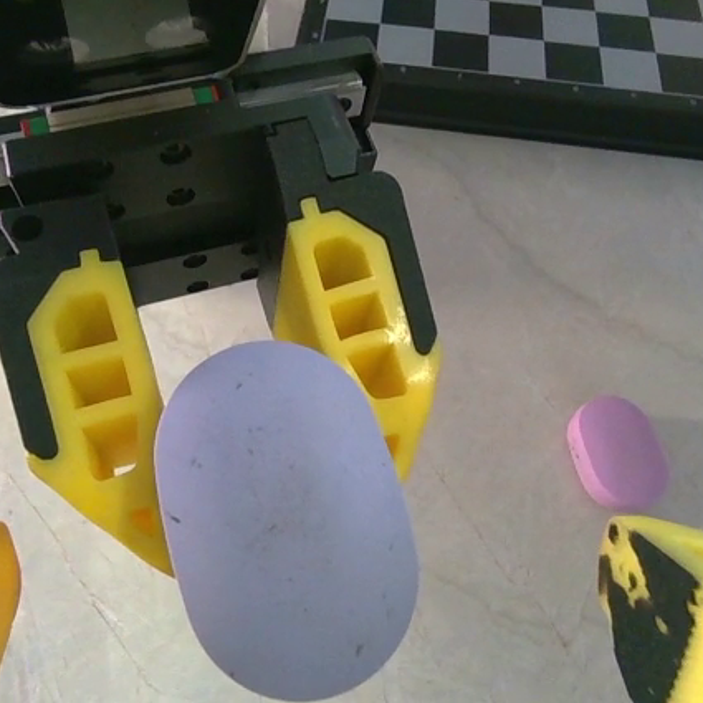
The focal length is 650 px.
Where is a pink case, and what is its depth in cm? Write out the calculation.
Pixel: (621, 452)
Edges: (575, 471), (659, 439)
Size in the image = sqrt((659 - 575)**2 + (471 - 439)**2) = 90 px
Real size ~ 4.6 cm
Depth = focal length * real size / size in the image = 650 * 4.6 / 90 = 33.2 cm
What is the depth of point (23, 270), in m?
0.120
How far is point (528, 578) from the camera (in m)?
0.329
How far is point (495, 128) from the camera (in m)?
0.469
